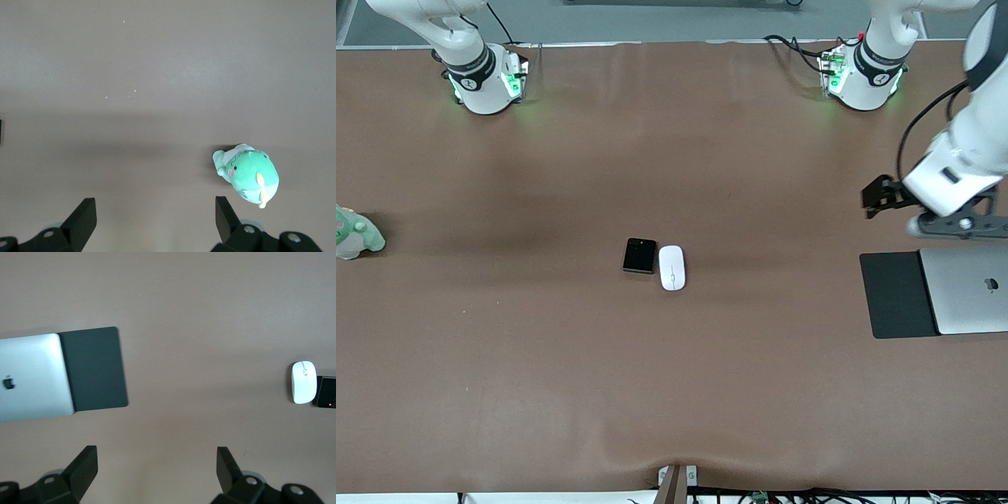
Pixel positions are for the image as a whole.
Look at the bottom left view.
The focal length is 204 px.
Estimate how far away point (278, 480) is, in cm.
58.6
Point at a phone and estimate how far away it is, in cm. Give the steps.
Location: (326, 391)
Endpoints: (324, 376), (324, 407)
Apparent span = 407 - 376 = 31 px
Actual span: about 8.5 cm
Distance from the camera = focal length * actual span / apparent span = 204 * 8.5 / 31 = 55.9 cm
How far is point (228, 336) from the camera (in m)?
0.51
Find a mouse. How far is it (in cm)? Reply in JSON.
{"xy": [303, 382], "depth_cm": 51.1}
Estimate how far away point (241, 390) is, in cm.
53.7
